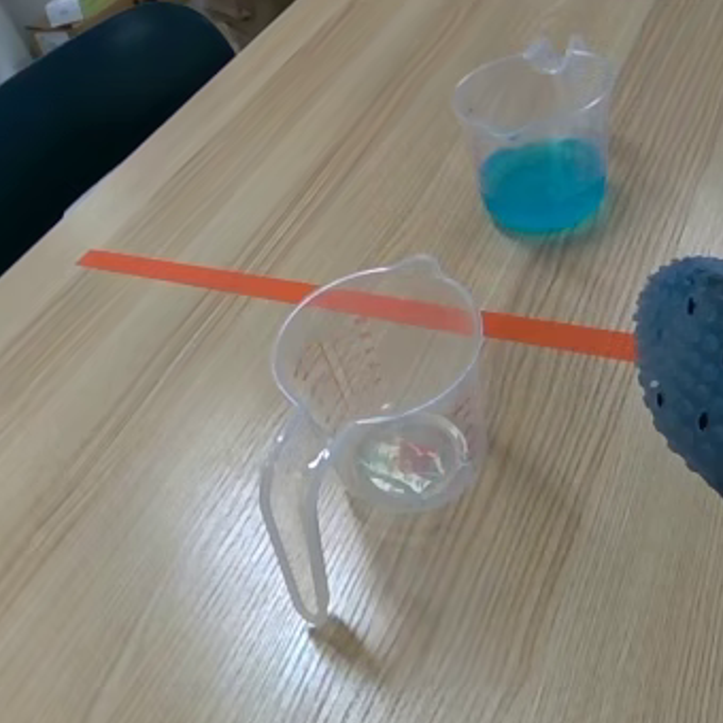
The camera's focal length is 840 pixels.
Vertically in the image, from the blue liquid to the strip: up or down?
Down

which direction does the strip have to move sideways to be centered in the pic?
Left

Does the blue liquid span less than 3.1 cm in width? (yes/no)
No

